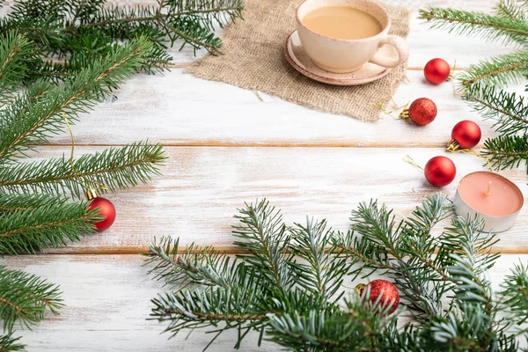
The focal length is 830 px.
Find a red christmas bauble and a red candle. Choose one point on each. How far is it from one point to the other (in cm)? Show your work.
Red christmas bauble: pixel (385, 294), depth ~ 61.5 cm
Red candle: pixel (489, 200), depth ~ 69.6 cm
Gap in the image plane ~ 12.0 cm
Depth gap = 69.6 - 61.5 = 8.1 cm
Total distance = sqrt(gap in the image plane**2 + depth gap**2) = sqrt(12.0**2 + 8.1**2) = 14.5 cm
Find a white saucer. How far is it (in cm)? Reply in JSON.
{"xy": [331, 77], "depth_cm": 85.9}
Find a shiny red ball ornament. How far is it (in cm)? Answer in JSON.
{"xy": [421, 111], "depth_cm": 79.7}
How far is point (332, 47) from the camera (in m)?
0.83
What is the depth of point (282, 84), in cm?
86.6
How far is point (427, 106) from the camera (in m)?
0.80
